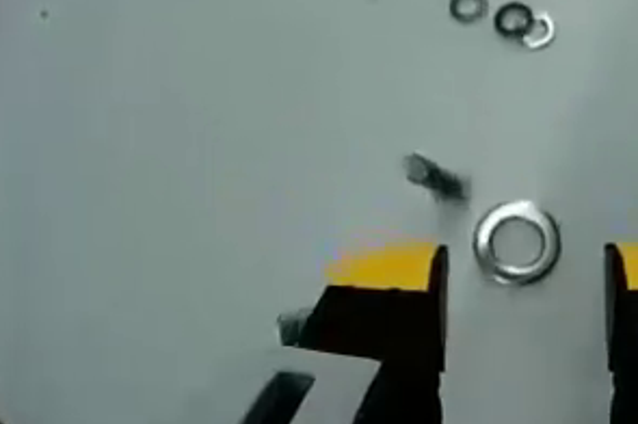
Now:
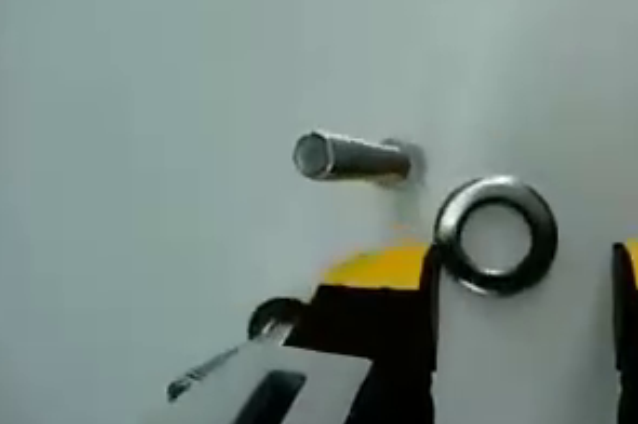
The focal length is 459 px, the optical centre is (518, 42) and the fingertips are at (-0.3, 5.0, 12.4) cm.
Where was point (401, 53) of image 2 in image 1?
[459, 112]
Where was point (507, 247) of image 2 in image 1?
[526, 251]
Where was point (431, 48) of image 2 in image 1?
[482, 111]
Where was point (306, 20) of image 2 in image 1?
[385, 83]
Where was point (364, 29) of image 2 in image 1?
[432, 93]
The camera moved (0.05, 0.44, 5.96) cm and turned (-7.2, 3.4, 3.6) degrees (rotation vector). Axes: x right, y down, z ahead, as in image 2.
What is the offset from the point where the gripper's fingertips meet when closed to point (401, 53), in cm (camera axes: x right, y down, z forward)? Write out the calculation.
Match in image 1: (459, 112)
Lens distortion: small
With the camera's turn undone = (459, 112) rotated by (7.2, -3.4, -3.6) degrees = (435, 59)
Disparity in x = 435 − 401 = 34 px
Pixels from centre = 435 − 518 = -83 px
Depth = (focal length × move right − pixels from centre × move ahead) / disparity = (459 × 0.05 − (-83) × 5.96) / 34 = (22.95 − (-494.68)) / 34 = 517.63 / 34 = 15.2 cm
Right of the camera = (x − centre x) × depth / focal length = (401 − 518) × 15.2 / 459 = -3.9 cm
Down from the camera = (y − centre y) × depth / focal length = (53 − 42) × 15.2 / 459 = 0.4 cm
From the fingertips = (right, down, depth) − fingertips = (-3.9, 0.4, 15.2) − (-0.3, 5.0, 12.4) = (-3.6, -4.6, 2.8) cm
Would closing now pinch that exact spot? no
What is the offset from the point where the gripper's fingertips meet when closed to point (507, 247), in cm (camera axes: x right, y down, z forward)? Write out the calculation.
Match in image 1: (526, 251)
Lens distortion: too large to triangulate
Depth ≈ 12.8 cm
Right of the camera ≈ -0.3 cm
Down from the camera ≈ 6.2 cm
From the fingertips = (right, down, depth) − fingertips = (-0.3, 6.2, 12.8) − (-0.3, 5.0, 12.4) = (0.0, 1.2, 0.4) cm
Would closing now pinch that exact spot? maybe
